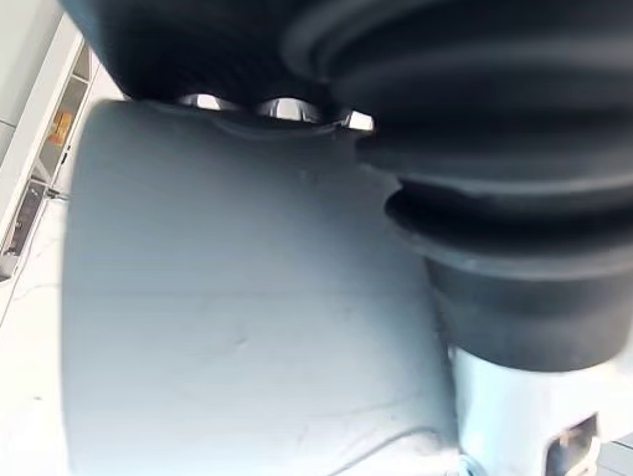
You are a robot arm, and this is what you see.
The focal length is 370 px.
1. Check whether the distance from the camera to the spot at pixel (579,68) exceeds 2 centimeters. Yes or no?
yes
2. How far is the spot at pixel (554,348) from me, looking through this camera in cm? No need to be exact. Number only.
6
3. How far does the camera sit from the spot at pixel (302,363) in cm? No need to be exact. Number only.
7
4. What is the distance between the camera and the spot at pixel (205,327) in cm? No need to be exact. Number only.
7
